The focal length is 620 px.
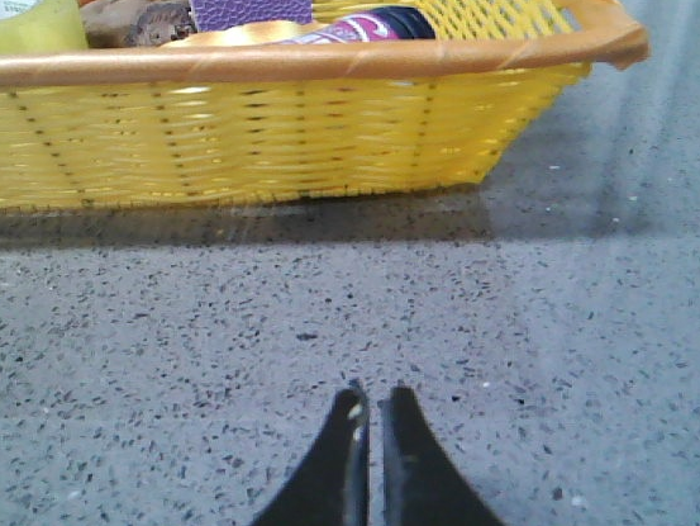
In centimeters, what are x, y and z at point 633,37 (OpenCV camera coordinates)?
(7.7, -6.1, 16.7)

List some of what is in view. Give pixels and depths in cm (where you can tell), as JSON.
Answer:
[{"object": "yellow basket", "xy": [276, 126], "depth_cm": 19.4}, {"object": "tape", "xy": [15, 15]}, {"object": "pink label", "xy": [370, 27], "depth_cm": 24.1}]

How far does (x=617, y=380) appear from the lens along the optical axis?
17.3 centimetres

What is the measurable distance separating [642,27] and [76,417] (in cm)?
18.6

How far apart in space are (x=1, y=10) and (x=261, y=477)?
291 millimetres

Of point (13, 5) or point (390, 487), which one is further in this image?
point (13, 5)

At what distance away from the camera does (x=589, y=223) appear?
234 mm

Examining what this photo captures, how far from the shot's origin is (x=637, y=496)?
0.479ft

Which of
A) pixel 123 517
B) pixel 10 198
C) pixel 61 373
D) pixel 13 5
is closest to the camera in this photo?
pixel 123 517

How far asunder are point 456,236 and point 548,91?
65 millimetres

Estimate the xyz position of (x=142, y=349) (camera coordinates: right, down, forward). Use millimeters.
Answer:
(-63, 26, 191)

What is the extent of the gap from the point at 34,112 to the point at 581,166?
21.0 centimetres

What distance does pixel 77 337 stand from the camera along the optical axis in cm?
19.6

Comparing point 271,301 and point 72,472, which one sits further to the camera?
point 271,301

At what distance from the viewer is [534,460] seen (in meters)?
0.155

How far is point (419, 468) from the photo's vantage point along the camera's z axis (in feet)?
0.278

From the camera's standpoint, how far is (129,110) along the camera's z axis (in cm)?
18.8

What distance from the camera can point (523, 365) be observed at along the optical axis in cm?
17.9
